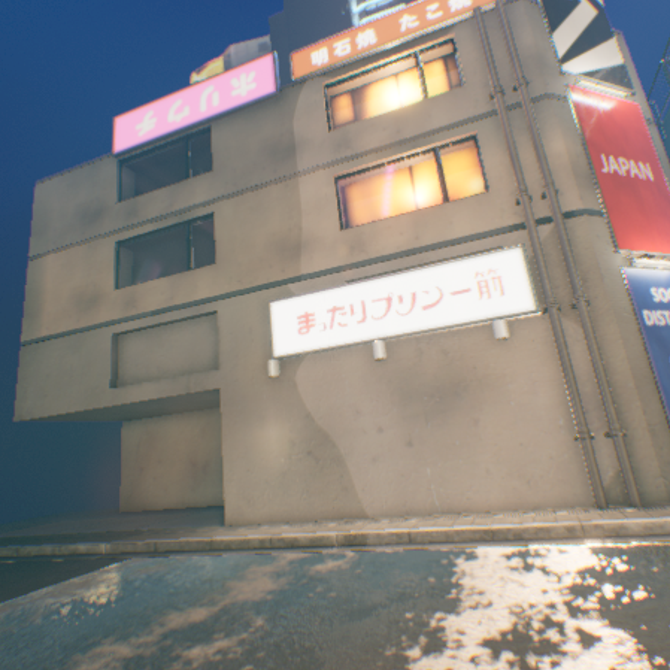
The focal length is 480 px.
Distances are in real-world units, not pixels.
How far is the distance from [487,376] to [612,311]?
2770 millimetres

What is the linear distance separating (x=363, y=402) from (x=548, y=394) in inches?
153

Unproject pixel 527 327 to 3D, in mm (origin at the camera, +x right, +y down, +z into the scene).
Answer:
(4030, -202, 10128)

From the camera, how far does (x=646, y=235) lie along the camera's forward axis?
1069cm

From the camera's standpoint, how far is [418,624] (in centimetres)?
505

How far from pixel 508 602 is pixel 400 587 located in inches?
55.4

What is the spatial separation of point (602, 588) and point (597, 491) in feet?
12.8

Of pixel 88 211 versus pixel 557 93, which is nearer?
pixel 557 93

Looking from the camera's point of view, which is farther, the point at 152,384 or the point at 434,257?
the point at 152,384

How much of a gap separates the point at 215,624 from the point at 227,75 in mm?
14269

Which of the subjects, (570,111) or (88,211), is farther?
(88,211)

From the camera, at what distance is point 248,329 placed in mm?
12587

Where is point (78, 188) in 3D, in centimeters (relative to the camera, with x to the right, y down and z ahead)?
(-892, -511, 1600)

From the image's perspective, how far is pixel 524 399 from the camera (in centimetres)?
995

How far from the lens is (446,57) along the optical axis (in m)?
12.4

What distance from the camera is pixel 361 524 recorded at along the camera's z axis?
9889 millimetres

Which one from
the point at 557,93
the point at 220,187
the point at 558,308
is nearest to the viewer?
the point at 558,308

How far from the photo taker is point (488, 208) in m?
10.8

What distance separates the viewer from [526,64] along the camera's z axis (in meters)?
11.0

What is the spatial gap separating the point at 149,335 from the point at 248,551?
7.29 m

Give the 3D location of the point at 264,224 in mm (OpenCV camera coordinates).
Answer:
(-1961, -3099, 12958)

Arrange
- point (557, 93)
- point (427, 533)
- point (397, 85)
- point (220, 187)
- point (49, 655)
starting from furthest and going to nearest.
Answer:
point (220, 187) → point (397, 85) → point (557, 93) → point (427, 533) → point (49, 655)

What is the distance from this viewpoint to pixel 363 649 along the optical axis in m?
4.59
